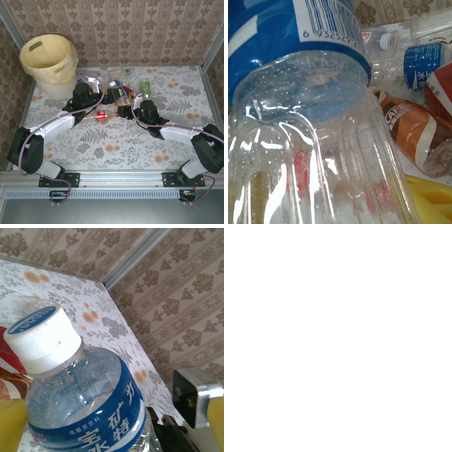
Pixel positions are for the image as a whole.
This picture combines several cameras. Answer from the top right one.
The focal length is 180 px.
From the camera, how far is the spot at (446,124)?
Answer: 184 millimeters
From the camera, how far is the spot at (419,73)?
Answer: 257 millimeters
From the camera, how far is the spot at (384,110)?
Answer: 237 millimeters
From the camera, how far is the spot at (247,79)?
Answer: 74 millimeters
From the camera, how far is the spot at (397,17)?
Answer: 483 millimeters
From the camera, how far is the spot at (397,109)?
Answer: 222 millimeters
